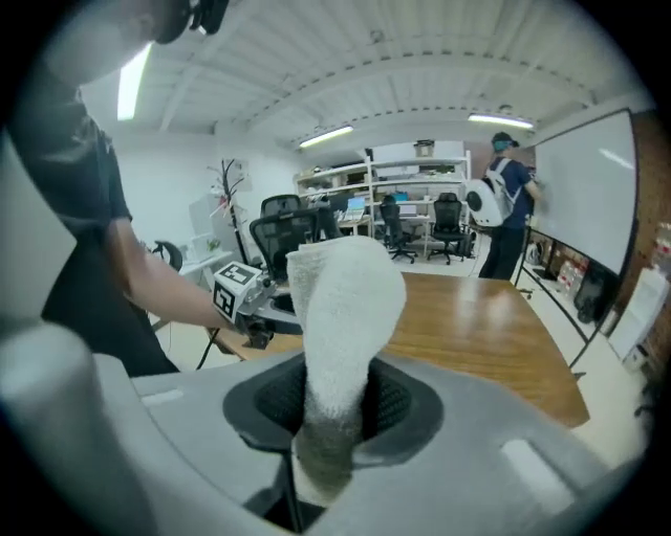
Q1. If I'm looking through this camera, how far away is point (214, 254) (meters)? Leave out the unit.
A1. 1.4

Q2. Depth comparison between point (285, 298) and point (330, 162): which is farther?
A2. point (330, 162)

Q3. Give the pixel coordinates of a white cloth. If something is missing from the image, reply "none".
A3. (341, 314)

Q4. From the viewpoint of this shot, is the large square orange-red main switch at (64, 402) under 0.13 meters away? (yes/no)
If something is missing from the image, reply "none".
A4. none

